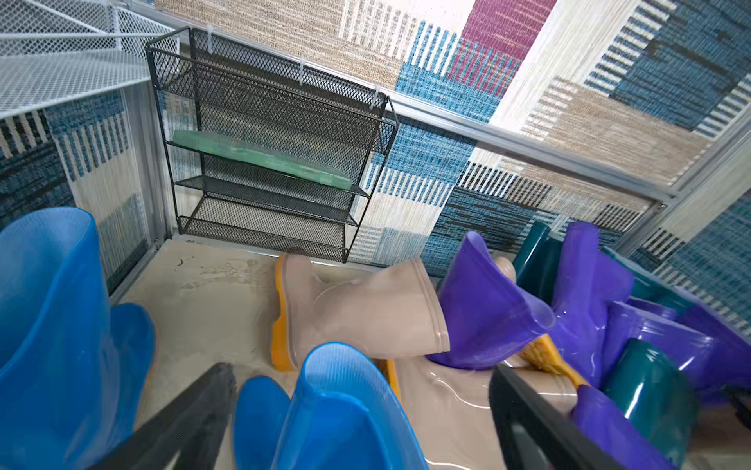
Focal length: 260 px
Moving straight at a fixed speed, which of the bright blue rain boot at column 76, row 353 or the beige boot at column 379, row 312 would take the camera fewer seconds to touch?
the bright blue rain boot
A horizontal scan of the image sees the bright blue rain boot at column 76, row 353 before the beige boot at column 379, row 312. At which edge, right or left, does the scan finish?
right
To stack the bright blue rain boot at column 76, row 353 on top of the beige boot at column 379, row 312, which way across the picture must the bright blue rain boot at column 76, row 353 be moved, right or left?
right
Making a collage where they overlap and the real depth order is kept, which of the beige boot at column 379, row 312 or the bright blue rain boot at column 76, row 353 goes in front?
the bright blue rain boot
